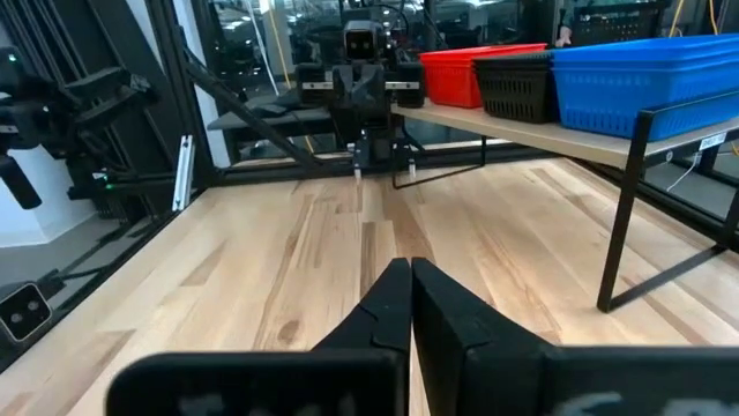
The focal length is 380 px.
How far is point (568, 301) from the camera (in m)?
0.356
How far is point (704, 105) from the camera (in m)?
0.297
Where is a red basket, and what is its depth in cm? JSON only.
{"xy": [453, 88], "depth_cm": 52.4}
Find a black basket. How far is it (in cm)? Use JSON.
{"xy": [514, 76], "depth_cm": 39.1}
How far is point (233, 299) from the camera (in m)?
0.401
